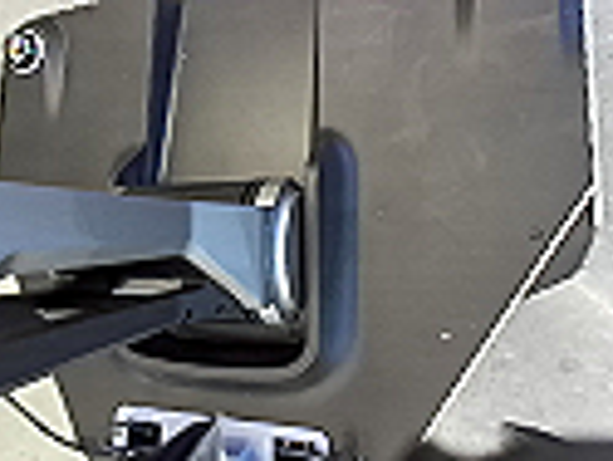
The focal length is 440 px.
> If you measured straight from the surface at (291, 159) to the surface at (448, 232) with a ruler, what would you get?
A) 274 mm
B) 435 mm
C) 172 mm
C)
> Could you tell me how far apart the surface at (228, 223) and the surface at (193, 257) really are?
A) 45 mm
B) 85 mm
A)
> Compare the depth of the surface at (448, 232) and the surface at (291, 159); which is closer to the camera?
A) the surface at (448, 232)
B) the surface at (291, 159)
A)
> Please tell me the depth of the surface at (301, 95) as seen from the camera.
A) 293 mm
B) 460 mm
B)
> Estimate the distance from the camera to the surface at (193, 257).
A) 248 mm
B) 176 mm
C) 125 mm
A)
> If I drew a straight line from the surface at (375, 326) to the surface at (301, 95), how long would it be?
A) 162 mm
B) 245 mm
B)
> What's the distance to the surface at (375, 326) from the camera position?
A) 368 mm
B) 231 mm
A)
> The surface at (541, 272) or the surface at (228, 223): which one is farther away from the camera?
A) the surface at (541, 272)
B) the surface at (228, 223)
A)
